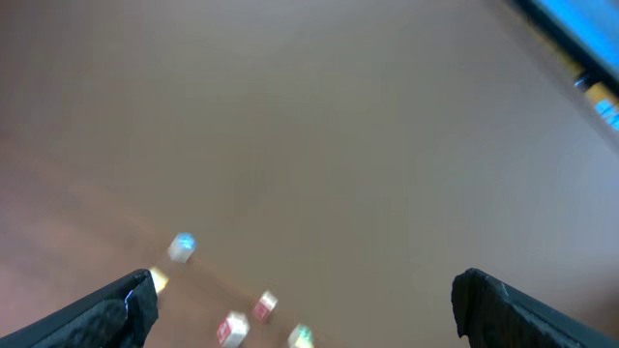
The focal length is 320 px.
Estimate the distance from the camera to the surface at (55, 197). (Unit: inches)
19.6
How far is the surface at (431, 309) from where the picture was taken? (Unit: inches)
27.8
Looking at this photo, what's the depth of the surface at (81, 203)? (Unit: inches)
20.9
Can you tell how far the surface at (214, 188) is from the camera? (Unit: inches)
24.1
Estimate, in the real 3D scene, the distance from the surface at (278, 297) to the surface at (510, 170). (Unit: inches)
21.7
